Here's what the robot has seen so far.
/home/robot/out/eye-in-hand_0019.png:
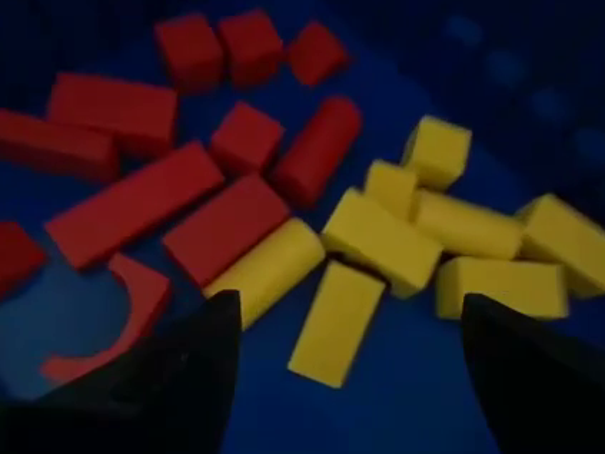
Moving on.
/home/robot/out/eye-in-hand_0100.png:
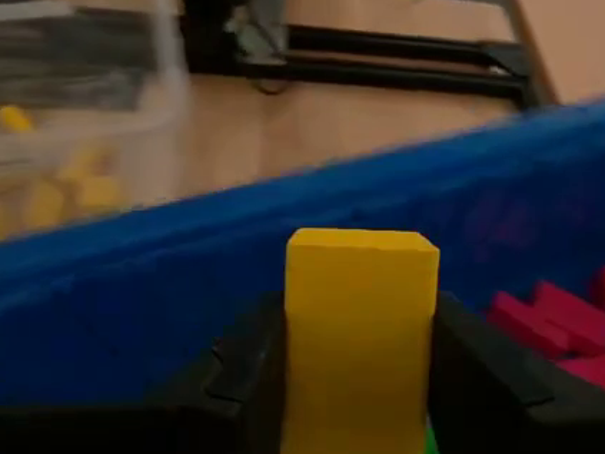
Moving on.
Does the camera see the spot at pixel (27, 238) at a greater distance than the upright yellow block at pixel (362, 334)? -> yes
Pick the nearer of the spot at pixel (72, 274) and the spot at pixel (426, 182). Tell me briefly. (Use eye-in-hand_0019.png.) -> Going with the spot at pixel (72, 274).
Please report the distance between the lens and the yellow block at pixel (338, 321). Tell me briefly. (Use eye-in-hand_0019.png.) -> Around 0.238 meters.
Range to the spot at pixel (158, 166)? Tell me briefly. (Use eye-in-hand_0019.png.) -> Roughly 0.247 meters.
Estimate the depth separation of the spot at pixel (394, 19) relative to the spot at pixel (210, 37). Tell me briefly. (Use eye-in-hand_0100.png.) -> 0.113 meters farther.
